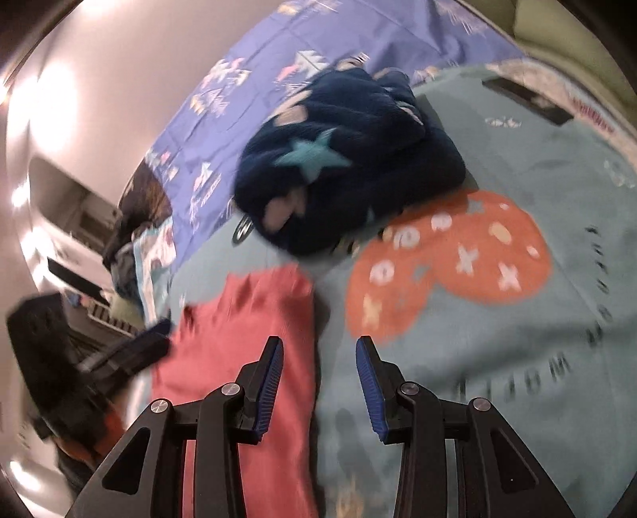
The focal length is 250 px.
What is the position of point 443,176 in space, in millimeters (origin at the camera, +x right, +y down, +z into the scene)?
(89, -76, 152)

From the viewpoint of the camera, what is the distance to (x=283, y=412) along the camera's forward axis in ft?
0.490

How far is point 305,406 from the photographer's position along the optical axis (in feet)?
0.489

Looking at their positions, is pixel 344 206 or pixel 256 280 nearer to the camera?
pixel 344 206

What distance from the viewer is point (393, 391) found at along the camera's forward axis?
77mm

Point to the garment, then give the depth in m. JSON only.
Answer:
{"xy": [254, 318], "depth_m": 0.220}

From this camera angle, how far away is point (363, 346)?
0.108m

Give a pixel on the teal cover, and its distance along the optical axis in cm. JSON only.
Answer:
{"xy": [497, 378], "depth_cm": 9.5}

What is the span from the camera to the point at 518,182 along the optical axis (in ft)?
0.449

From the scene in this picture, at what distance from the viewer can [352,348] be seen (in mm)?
158

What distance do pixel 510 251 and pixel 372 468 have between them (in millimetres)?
154

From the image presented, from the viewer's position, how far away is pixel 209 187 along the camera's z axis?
795 millimetres

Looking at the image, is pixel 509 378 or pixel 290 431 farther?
pixel 290 431

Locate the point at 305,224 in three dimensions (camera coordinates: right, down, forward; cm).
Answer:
(-1.3, -4.8, 20.4)

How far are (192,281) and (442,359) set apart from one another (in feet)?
1.522

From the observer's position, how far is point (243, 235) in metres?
0.365

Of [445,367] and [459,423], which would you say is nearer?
[459,423]

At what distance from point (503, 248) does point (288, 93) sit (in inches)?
28.55

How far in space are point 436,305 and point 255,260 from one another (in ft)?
0.742
